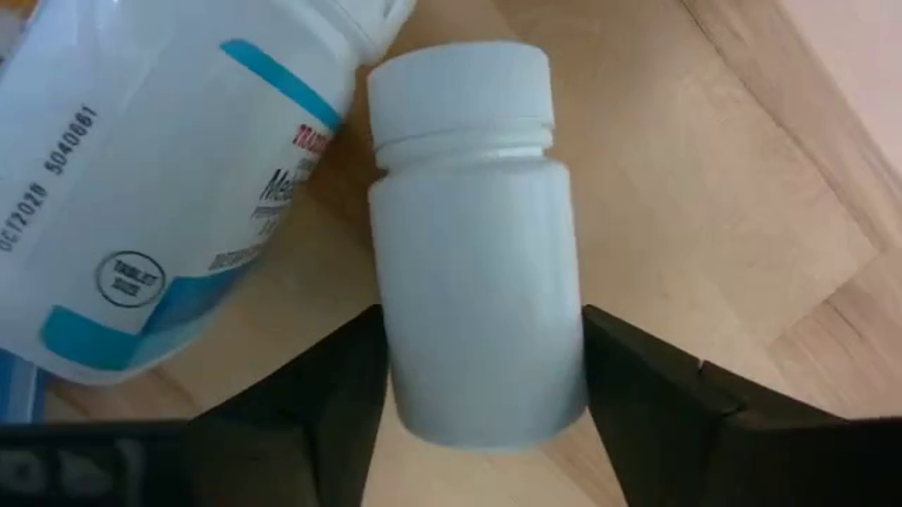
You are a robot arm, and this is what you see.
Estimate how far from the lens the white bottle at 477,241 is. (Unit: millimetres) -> 81 mm
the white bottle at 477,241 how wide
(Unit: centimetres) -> 4.0 cm
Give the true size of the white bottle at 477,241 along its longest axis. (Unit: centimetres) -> 7.4 cm
